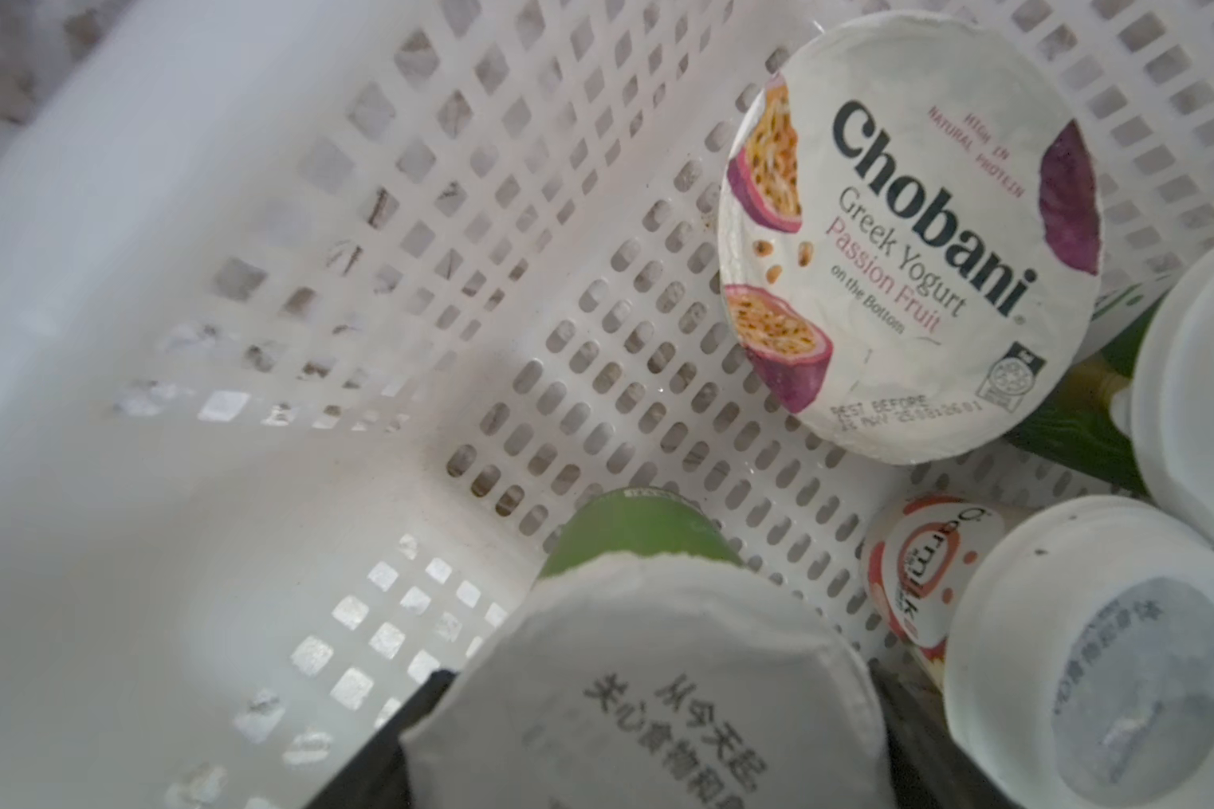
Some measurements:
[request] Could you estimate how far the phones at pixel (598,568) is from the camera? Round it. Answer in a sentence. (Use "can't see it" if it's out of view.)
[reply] can't see it
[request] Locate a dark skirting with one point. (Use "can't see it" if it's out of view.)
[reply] can't see it
[request] Quick check: the Chobani yogurt wider than 40 mm? Write 1 for yes and 0 for no. (Use "can't see it" if it's out of view.)
[reply] 1
